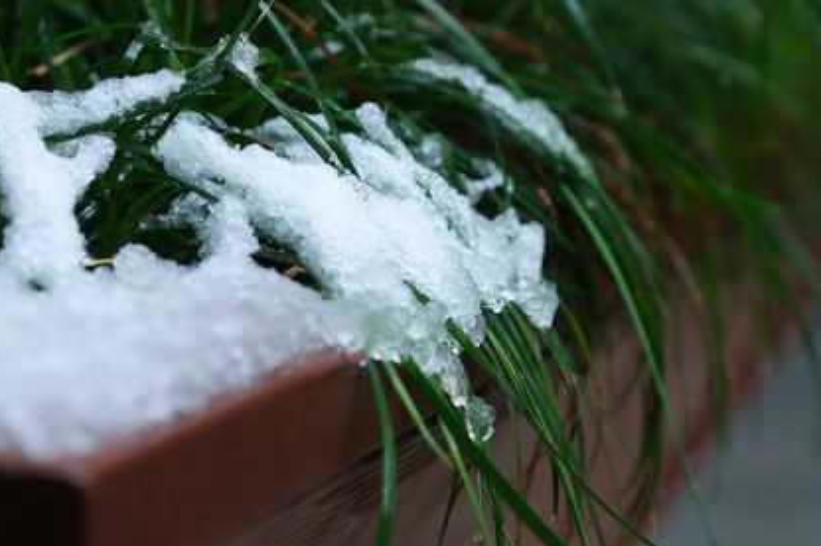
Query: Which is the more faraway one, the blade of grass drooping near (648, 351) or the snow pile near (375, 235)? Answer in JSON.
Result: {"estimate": "blade of grass drooping"}
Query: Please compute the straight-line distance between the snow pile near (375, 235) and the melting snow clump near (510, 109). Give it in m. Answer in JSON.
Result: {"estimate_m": 0.223}
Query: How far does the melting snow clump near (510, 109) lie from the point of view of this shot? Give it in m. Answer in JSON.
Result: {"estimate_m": 0.791}
